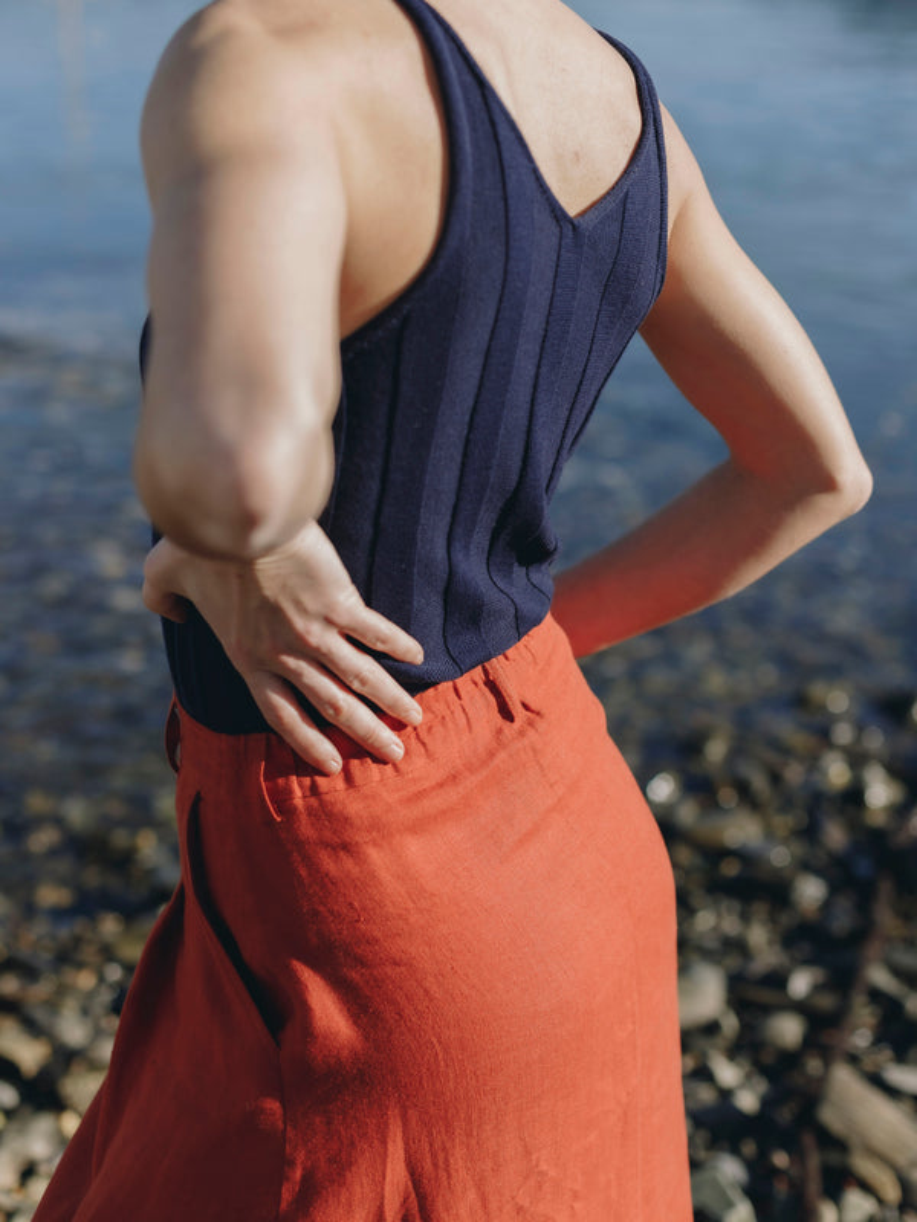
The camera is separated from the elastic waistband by 4.0 feet.
